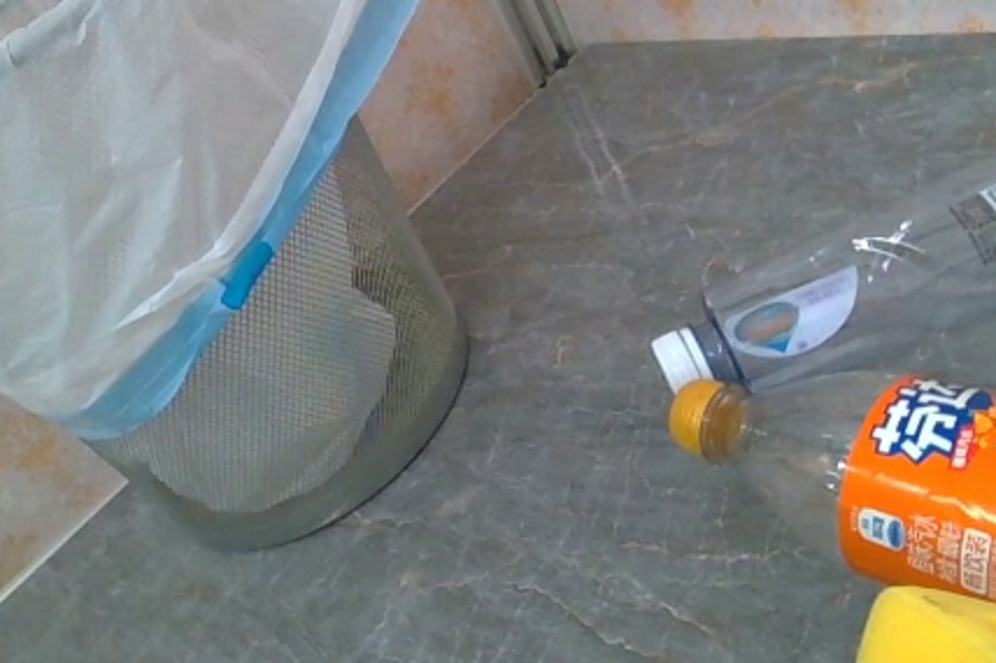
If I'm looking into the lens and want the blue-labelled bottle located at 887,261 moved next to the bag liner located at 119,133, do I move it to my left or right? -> right
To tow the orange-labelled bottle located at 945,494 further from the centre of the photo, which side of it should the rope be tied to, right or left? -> right
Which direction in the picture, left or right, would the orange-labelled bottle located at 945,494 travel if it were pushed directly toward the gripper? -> left
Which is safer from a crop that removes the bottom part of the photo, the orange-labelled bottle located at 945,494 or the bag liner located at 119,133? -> the bag liner
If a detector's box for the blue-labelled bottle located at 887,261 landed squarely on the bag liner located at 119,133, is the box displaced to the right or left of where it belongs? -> left
